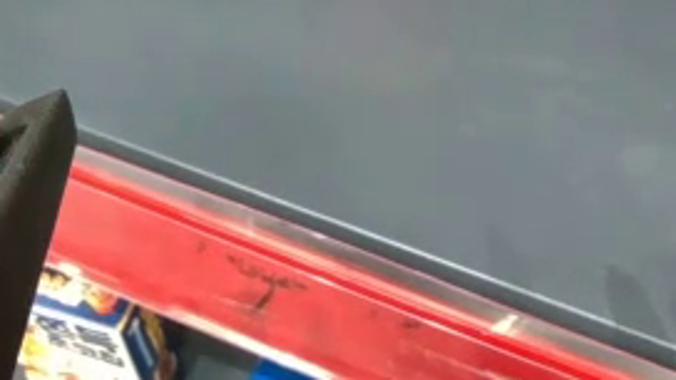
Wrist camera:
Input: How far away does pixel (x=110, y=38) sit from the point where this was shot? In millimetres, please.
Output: Its depth is about 273 mm.
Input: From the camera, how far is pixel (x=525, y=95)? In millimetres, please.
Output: It's roughly 269 mm from the lens.
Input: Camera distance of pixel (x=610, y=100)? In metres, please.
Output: 0.270 m from the camera.
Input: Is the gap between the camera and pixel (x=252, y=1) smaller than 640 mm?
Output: Yes
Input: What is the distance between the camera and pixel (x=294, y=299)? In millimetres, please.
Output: 241 mm from the camera.
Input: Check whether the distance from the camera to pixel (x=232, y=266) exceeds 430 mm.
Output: No
